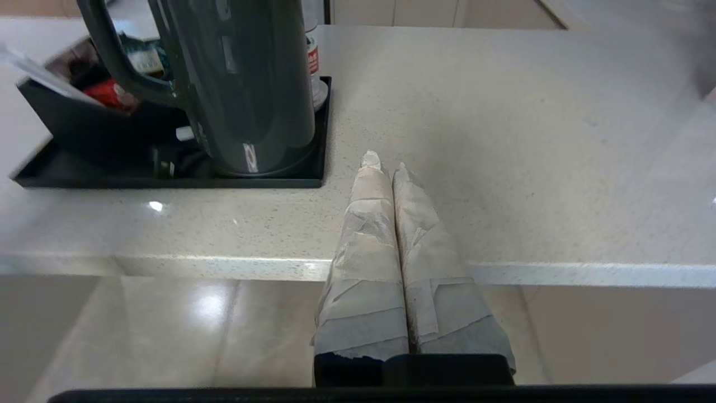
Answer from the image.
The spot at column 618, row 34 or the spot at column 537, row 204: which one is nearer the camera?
spot at column 537, row 204

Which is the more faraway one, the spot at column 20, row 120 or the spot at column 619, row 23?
spot at column 619, row 23

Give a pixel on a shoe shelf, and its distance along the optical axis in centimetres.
Shoe shelf not visible

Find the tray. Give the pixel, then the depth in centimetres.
column 168, row 180, 39.9 cm

